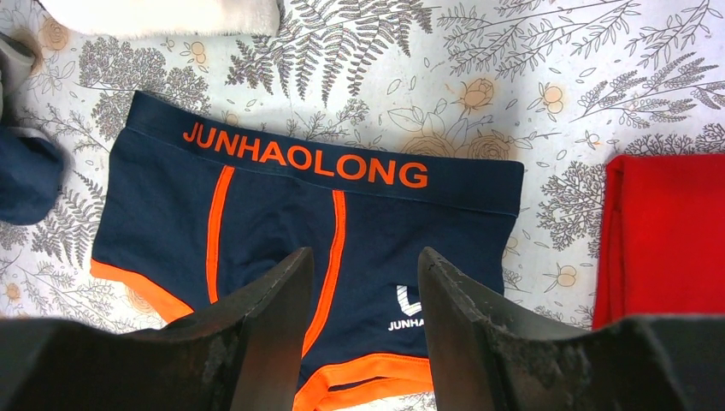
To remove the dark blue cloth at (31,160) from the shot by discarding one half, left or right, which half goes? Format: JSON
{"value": "left"}
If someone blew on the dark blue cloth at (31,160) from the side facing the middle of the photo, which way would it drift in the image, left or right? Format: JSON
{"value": "left"}
